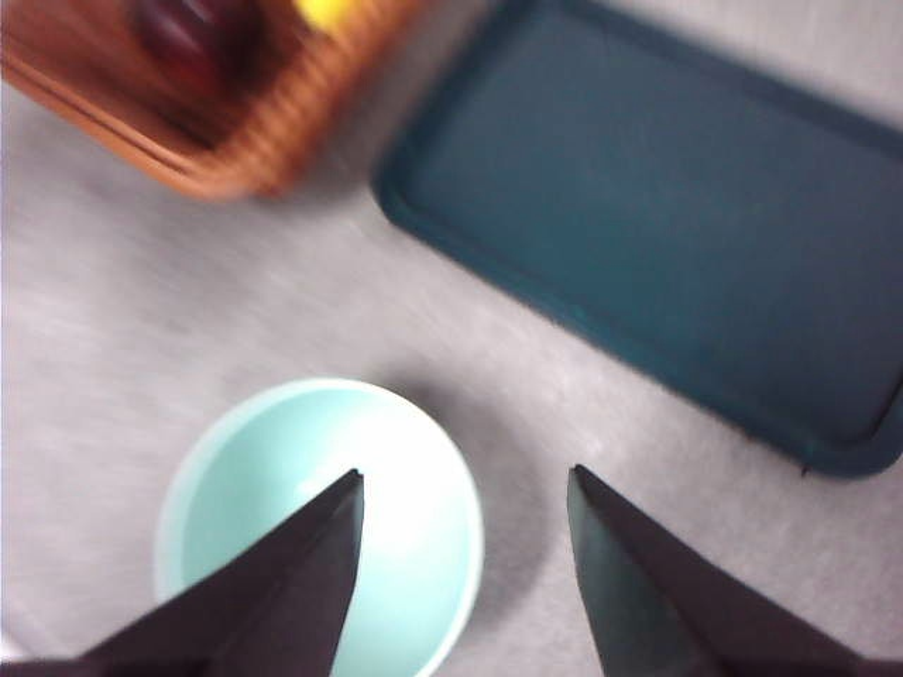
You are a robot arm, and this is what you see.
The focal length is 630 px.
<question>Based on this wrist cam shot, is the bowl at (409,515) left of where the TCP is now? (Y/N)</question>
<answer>Y</answer>
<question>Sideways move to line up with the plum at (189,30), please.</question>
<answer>For the plum at (189,30): 5.3 inches to the left.</answer>
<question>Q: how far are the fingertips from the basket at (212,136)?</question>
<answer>Distance is 11.7 inches.</answer>
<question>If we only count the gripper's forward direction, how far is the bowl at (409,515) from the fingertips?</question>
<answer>About 5.1 inches, forward only.</answer>
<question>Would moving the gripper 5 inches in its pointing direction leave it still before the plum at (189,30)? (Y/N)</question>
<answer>Y</answer>
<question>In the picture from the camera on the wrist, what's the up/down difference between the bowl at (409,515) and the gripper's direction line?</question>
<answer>4.1 inches down.</answer>
